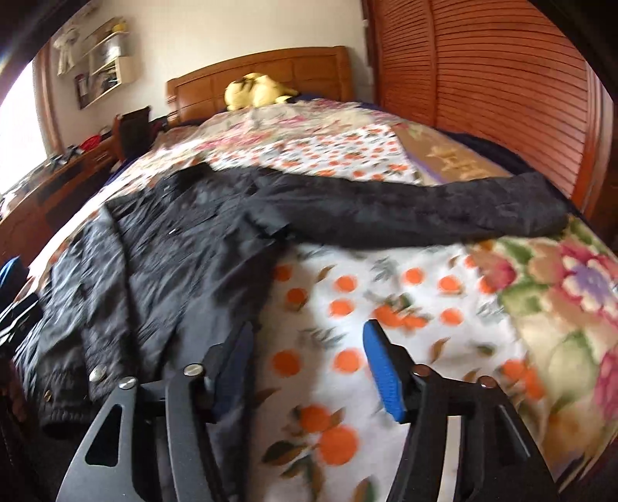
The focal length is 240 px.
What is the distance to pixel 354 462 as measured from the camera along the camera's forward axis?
0.090m

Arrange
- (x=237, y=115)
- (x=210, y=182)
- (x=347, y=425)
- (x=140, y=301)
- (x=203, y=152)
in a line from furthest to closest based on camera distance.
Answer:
(x=237, y=115) > (x=203, y=152) > (x=210, y=182) > (x=140, y=301) > (x=347, y=425)

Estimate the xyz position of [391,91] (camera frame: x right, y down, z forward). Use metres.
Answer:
(0.484, -1.050, 1.109)

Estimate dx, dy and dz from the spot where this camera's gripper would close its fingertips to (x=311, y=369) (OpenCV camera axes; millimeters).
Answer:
(-1, 29, 7)

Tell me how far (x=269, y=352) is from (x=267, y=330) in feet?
0.059

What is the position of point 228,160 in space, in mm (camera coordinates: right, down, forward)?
(-239, -298, 611)

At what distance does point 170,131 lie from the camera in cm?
126.9

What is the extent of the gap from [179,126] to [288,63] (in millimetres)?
985

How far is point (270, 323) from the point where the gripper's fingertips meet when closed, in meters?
0.049

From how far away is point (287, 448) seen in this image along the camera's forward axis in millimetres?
100

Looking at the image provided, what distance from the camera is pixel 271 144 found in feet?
2.204

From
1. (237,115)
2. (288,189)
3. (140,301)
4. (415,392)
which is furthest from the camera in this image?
(237,115)

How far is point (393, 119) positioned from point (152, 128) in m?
1.554

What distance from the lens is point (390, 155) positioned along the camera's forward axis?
0.479 meters

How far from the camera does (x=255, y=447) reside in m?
0.101

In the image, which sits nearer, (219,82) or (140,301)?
(140,301)

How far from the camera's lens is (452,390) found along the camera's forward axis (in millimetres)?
61

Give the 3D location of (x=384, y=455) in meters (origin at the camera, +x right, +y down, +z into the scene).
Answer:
(0.038, 0.100, 0.090)

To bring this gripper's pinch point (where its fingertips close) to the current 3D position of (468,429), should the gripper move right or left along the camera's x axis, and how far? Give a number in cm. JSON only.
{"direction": "right", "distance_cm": 4.7}

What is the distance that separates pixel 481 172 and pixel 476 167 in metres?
0.023

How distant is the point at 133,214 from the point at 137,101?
1.943 metres

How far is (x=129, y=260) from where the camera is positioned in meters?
0.277

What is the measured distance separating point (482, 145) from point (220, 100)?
1782mm

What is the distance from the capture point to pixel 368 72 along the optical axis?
142.3 centimetres

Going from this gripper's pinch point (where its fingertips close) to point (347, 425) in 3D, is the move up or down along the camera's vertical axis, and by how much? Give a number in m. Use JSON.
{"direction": "down", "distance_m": 0.052}

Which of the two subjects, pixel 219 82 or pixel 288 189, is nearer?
pixel 288 189

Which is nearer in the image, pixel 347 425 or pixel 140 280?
pixel 347 425
